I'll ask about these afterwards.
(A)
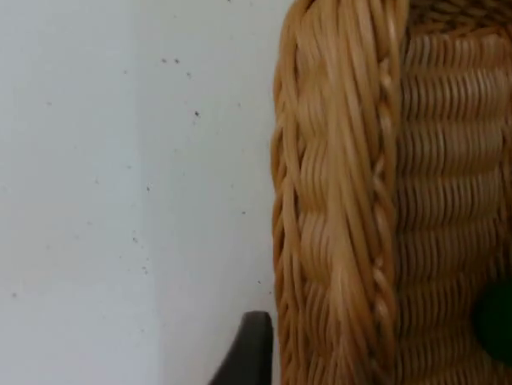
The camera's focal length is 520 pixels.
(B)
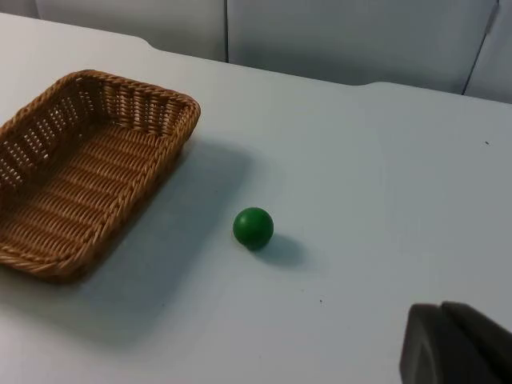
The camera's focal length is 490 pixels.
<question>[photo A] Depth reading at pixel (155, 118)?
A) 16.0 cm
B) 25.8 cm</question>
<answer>A</answer>
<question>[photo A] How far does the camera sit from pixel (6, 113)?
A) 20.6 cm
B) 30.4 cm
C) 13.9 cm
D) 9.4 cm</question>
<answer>C</answer>
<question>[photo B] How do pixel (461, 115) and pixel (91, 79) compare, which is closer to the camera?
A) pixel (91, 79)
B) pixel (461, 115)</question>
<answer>A</answer>
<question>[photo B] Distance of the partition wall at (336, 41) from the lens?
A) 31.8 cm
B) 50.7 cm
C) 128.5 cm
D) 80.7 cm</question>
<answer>D</answer>
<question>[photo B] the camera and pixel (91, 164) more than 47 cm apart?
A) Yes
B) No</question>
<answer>A</answer>
